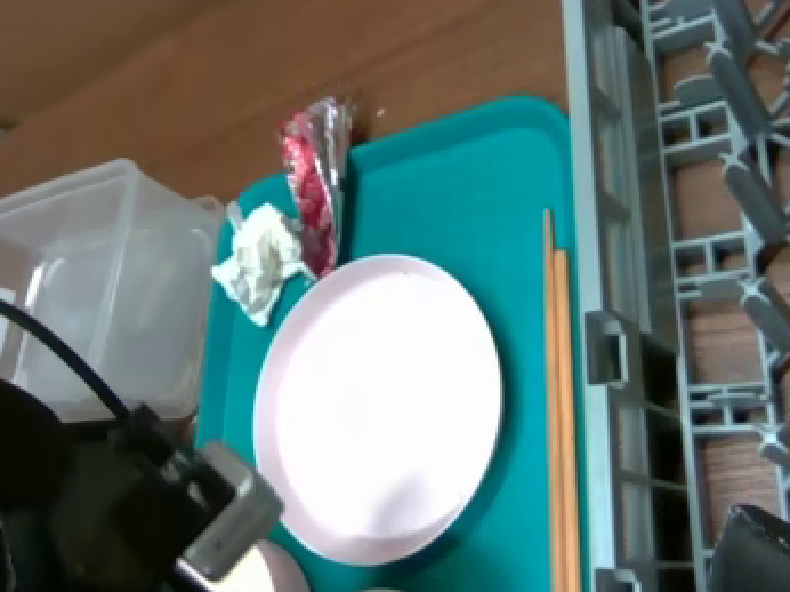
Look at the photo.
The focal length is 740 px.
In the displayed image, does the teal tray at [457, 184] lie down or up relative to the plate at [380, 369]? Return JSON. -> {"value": "up"}
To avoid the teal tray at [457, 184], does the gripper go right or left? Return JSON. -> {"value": "left"}
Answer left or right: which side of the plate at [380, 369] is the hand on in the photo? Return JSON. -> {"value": "left"}
